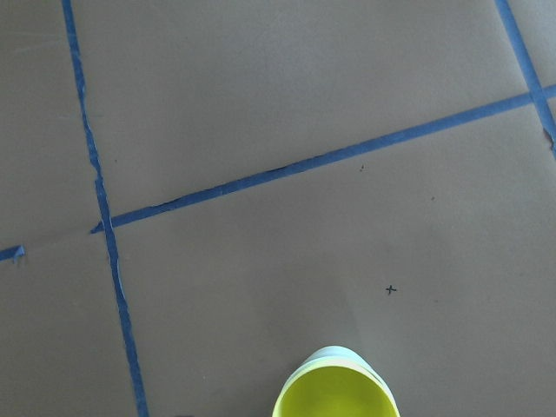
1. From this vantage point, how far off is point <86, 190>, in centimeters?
around 38.9 cm
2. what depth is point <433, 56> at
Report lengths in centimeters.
around 35.8 cm
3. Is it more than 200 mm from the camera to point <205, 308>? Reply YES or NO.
YES
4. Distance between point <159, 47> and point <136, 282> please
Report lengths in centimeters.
around 23.0 cm
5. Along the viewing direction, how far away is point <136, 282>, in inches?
around 14.6 in
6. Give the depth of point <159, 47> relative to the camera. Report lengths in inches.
around 15.6 in
